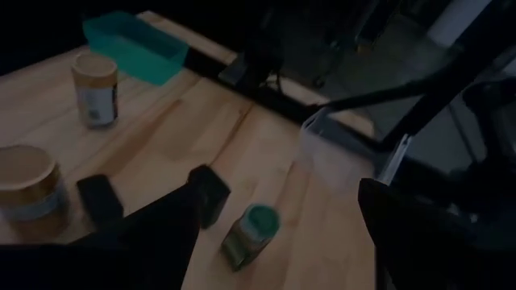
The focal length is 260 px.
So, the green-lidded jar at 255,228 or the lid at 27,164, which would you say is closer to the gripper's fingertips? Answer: The green-lidded jar.
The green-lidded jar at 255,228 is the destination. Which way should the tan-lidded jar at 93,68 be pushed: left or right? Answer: Right.
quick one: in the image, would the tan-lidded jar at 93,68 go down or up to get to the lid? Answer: Down.
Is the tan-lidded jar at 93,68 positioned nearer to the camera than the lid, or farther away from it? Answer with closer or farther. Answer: Farther.
